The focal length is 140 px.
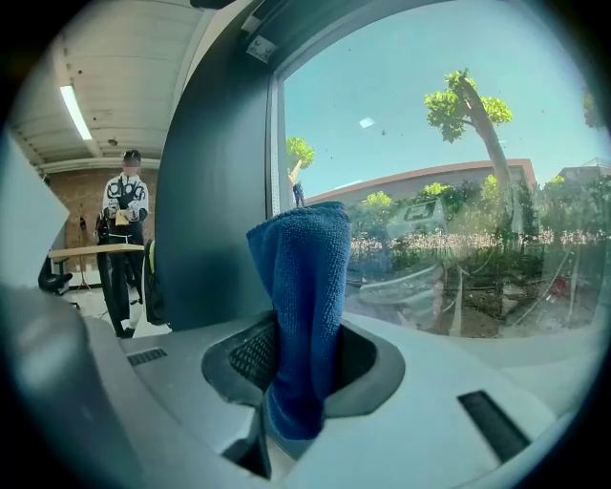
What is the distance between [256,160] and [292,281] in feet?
0.498

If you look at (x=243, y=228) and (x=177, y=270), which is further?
(x=243, y=228)

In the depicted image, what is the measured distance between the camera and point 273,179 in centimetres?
17.1

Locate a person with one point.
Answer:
(125, 229)

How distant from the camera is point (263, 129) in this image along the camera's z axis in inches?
6.34

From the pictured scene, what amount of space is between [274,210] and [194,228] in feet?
0.296

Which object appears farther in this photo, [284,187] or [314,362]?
[284,187]

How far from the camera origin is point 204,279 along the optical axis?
0.374 ft

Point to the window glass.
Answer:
[458,191]

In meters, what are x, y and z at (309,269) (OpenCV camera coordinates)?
(0.002, 0.015, 0.077)

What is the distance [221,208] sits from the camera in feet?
0.419

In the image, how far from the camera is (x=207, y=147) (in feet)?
0.369

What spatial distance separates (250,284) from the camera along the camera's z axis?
5.82 inches

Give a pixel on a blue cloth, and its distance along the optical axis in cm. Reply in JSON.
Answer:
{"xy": [304, 316], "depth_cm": 7.5}

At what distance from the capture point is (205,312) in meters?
0.111

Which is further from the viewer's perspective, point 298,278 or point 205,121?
point 205,121

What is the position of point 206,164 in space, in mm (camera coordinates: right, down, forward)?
(-96, -75, 114)

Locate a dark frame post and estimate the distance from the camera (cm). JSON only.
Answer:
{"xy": [214, 191], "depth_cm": 12.1}

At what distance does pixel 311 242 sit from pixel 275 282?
0.104ft

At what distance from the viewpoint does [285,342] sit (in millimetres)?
75

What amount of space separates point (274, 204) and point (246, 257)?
71mm
